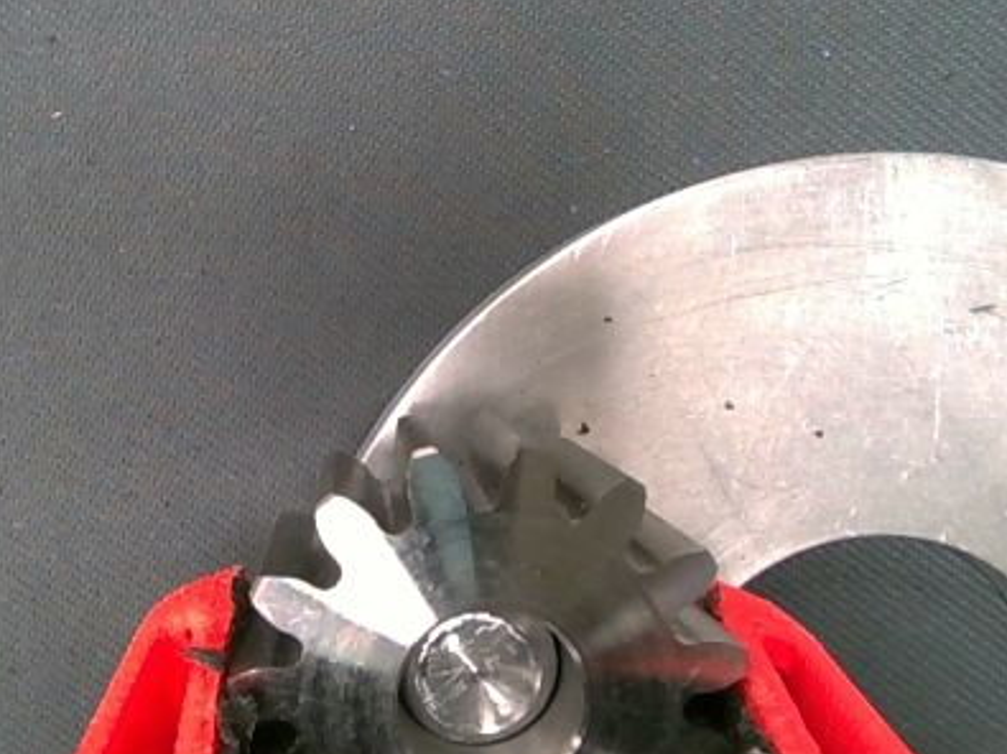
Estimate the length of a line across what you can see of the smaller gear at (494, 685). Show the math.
Physical span: about 3.7 cm
Endpoints: (237, 649), (689, 713)
Apparent span = sqrt((689 - 237)^2 + (713 - 649)^2) = 457 px
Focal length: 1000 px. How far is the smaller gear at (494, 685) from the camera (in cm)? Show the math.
Distance from the camera = focal length * physical span / apparent span = 1000 * 3.7 / 457 = 8.1 cm
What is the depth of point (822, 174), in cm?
10.5
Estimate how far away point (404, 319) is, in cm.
12.0
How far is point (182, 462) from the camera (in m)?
0.121
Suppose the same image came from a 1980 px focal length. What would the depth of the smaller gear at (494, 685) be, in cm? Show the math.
Distance from the camera = focal length * physical span / apparent span = 1980 * 3.7 / 457 = 16.0 cm
